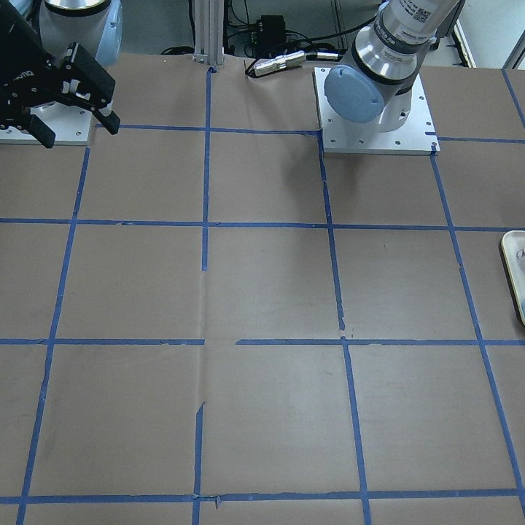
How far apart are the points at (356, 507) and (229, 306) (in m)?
0.369
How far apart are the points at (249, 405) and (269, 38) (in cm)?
192.3
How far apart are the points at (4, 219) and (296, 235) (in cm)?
54.7
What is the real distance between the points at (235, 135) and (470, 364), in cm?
64.3
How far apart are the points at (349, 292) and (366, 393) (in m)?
0.181
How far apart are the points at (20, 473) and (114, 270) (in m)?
0.353
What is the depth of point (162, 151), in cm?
104.8
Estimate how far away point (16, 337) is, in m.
0.839
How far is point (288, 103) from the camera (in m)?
1.144
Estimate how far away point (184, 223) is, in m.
0.969
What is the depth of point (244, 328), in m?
0.864
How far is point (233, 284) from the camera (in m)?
0.905
